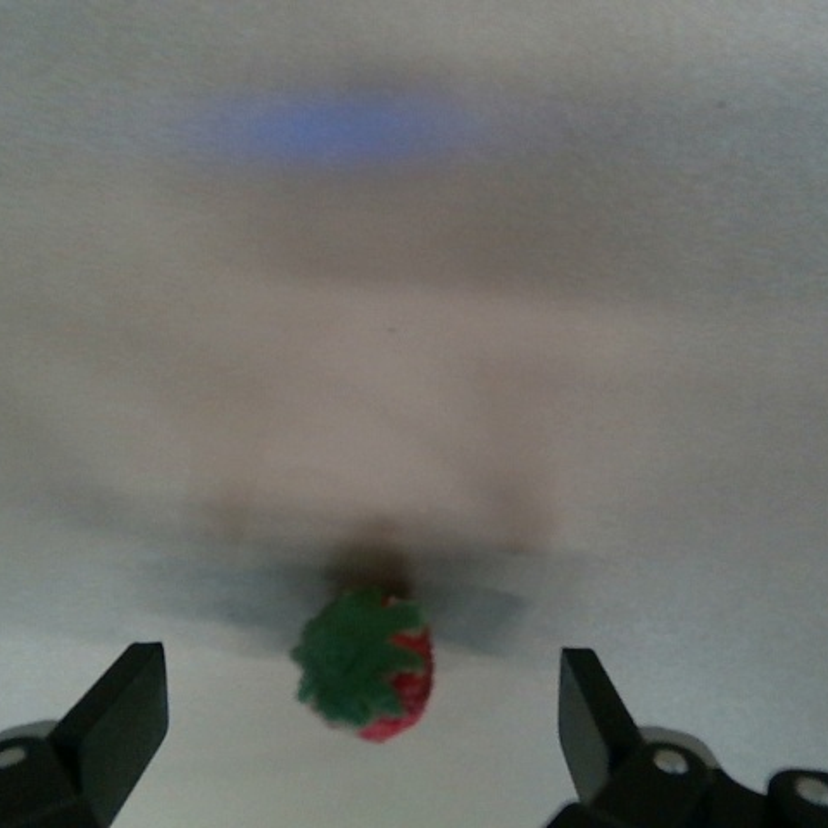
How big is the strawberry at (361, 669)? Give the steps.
Real size: about 2.9 cm
Edge pixels: (341, 725), (389, 595)
Size in the image = sqrt((389 - 341)^2 + (725 - 595)^2) = 139 px
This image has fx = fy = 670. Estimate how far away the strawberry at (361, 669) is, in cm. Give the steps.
Distance from the camera = focal length * real size / size in the image = 670 * 2.9 / 139 = 14.0 cm
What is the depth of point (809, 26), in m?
0.100
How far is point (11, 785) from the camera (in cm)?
9.8
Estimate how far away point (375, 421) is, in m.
0.137
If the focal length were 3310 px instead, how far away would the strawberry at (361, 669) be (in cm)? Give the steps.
Distance from the camera = focal length * real size / size in the image = 3310 * 2.9 / 139 = 69.1 cm
